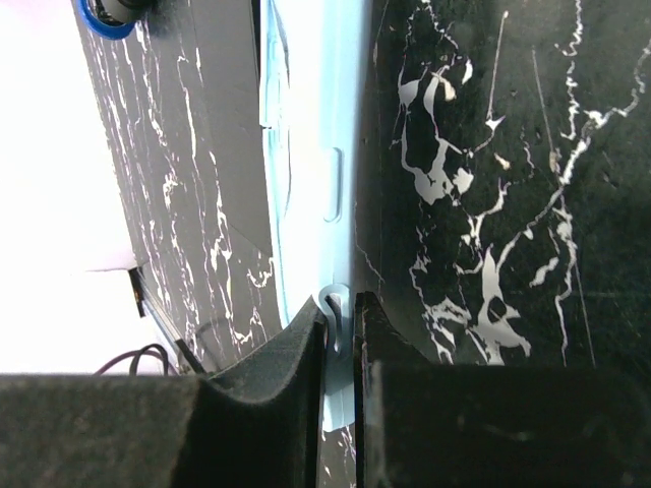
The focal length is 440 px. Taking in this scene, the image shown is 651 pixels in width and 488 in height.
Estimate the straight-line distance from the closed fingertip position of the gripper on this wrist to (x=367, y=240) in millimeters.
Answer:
38

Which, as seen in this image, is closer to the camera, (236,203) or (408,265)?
(408,265)

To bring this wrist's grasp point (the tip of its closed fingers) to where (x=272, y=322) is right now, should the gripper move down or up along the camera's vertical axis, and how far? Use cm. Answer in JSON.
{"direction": "down", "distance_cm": 3.3}

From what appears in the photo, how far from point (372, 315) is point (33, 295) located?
27.11 inches

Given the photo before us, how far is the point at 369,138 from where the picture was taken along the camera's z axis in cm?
16.0

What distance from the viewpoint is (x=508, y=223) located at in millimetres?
120

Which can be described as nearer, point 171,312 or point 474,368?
point 474,368

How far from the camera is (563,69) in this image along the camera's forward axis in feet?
0.317

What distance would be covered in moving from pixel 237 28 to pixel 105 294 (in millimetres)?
603

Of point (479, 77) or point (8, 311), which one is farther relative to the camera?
point (8, 311)

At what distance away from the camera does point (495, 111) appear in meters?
0.114

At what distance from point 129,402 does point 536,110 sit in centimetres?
10.7

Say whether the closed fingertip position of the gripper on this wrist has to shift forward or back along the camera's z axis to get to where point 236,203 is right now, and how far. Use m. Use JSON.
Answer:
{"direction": "forward", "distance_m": 0.138}

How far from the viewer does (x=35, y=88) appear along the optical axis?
22.56 inches

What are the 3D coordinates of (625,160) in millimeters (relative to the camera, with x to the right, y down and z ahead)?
(66, -18, 90)

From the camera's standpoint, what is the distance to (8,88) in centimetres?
55.9

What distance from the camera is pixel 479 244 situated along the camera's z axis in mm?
131

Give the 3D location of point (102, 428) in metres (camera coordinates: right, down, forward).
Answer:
(-0.016, 0.013, 0.032)

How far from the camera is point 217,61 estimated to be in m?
0.252

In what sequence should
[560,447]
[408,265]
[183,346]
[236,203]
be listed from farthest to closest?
[183,346] > [236,203] > [408,265] > [560,447]

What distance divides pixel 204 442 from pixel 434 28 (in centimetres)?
12.3

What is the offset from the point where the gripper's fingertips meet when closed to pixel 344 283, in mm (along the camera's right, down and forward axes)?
(-1, -8, -28)

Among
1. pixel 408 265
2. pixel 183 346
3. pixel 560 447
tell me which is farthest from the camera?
pixel 183 346

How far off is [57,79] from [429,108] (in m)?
0.600

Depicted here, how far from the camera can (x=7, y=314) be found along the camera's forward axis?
648 mm

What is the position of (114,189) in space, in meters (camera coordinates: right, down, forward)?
(-0.300, -0.078, 0.660)
